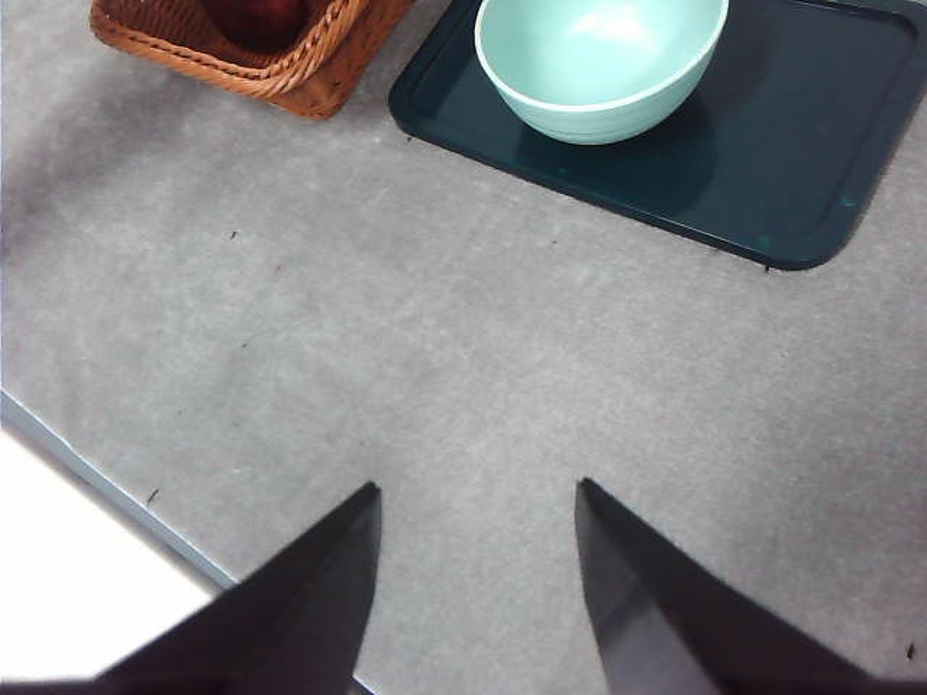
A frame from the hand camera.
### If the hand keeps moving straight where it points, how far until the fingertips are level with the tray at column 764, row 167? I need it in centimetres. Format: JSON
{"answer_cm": 23.0}

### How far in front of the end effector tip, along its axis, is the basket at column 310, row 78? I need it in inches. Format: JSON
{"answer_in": 11.5}

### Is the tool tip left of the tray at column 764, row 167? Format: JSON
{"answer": true}

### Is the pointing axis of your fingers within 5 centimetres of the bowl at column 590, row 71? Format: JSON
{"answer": false}

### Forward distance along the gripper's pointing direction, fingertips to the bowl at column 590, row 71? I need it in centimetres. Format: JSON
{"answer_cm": 29.9}

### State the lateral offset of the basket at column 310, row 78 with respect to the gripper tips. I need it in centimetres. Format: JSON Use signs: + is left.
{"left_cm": 9.2}

